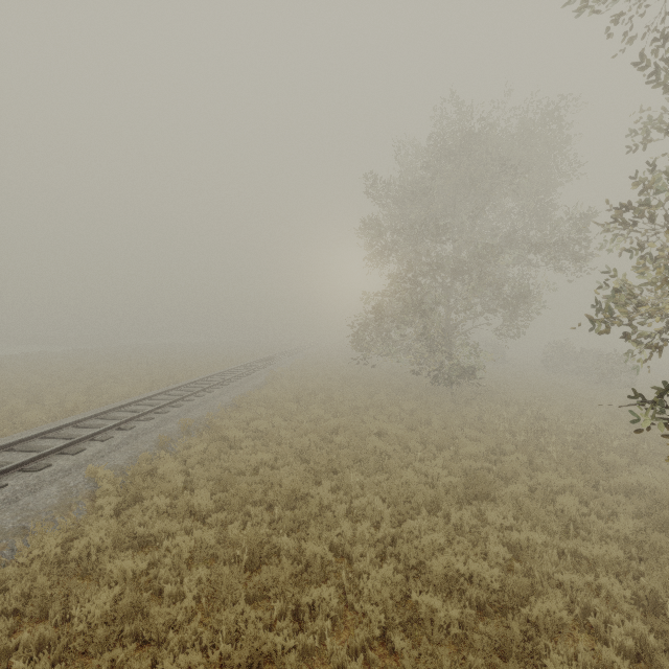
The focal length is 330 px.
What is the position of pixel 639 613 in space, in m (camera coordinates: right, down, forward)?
(4.49, 4.11, 4.93)

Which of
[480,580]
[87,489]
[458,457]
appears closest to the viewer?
[480,580]

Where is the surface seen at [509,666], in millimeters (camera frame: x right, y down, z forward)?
(2141, 4058, 4090)

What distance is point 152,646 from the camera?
13.9 feet

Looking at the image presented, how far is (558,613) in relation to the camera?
4625 millimetres

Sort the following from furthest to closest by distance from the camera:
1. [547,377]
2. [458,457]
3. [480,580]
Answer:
[547,377] → [458,457] → [480,580]

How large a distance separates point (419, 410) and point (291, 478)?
29.5 ft

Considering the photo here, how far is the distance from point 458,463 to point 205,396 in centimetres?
1226

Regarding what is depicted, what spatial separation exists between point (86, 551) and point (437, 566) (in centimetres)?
599

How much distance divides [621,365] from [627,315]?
25.0 metres

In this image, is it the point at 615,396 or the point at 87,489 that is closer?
the point at 87,489

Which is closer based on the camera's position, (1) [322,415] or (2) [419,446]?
(2) [419,446]

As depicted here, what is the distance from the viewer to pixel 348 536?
256 inches

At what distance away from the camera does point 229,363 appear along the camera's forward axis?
109ft

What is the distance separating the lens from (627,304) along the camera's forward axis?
21.0 feet

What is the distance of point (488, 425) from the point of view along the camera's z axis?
1344cm

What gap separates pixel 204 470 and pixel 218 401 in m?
7.50

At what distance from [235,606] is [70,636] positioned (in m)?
2.14

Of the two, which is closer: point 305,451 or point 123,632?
point 123,632

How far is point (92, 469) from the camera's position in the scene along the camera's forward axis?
8273mm

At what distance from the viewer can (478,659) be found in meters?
4.23
